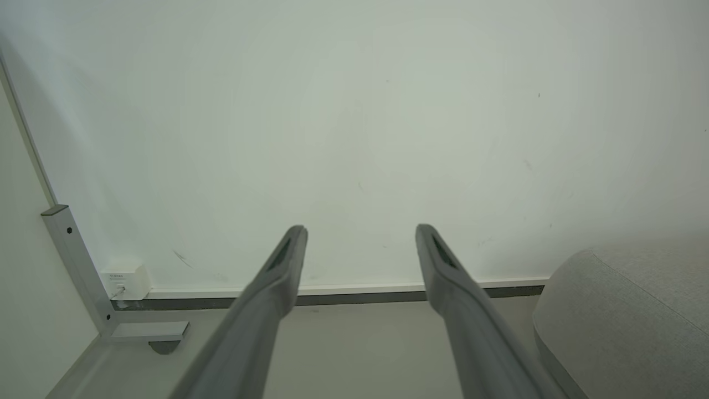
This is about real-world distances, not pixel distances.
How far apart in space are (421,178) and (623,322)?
455mm

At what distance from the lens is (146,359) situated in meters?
0.619

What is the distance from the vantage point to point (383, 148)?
630 millimetres

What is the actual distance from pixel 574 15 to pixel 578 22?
2.0cm

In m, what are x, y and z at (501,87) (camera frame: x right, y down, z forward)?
(0.328, -0.279, 0.594)

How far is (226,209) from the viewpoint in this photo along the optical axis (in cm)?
65.8

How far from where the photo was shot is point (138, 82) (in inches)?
20.86

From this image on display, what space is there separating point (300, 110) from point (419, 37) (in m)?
0.286

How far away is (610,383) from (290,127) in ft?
2.495

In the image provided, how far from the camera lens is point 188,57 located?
1.707 ft

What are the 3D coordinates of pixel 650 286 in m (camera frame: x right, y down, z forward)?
(0.478, 0.122, 0.410)

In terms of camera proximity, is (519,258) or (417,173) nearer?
(417,173)

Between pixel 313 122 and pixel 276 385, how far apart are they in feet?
1.927

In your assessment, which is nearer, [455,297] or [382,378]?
[455,297]

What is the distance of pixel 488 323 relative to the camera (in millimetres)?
65

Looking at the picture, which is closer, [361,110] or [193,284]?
[361,110]

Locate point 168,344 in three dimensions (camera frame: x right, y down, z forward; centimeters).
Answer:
(-44.7, 31.8, 62.6)

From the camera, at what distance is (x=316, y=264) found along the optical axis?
749 millimetres

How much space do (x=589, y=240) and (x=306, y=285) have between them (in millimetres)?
860

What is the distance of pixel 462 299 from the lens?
0.072 metres

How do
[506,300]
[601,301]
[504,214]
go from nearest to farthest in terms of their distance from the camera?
[601,301] → [504,214] → [506,300]

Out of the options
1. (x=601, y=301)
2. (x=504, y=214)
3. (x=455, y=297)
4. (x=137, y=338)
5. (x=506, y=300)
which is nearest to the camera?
(x=455, y=297)

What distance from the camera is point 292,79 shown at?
0.554m
